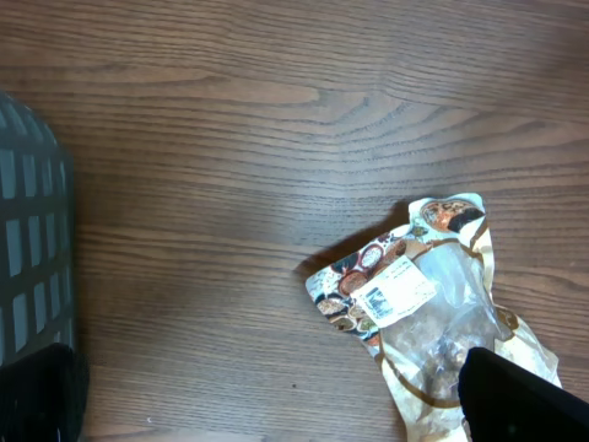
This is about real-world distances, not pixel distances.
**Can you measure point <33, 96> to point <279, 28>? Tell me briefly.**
Around 19.1 centimetres, point to point.

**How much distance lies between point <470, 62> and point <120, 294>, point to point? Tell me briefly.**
Close to 33.1 centimetres.

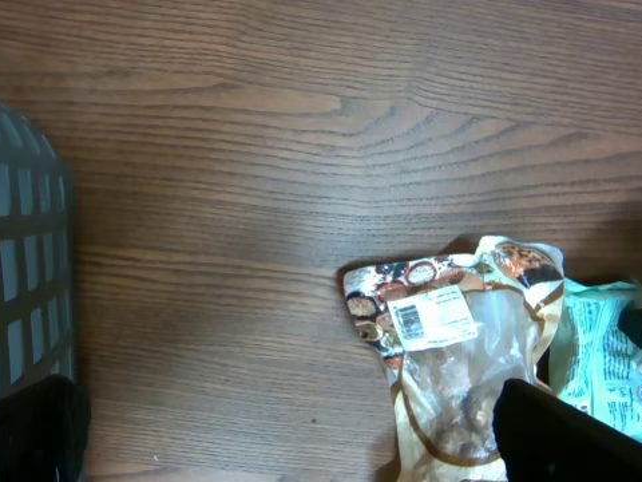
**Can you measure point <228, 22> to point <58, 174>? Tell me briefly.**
Around 15.2 centimetres, point to point.

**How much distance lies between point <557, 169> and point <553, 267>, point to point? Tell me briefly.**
Close to 7.4 centimetres.

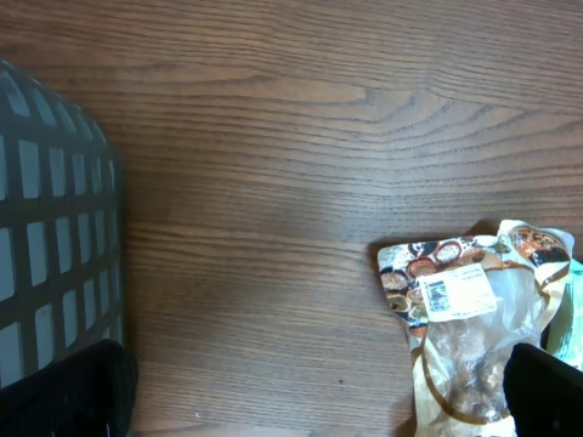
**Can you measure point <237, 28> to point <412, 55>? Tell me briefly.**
Around 13.6 centimetres, point to point.

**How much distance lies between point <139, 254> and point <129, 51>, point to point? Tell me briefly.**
Close to 15.4 centimetres.

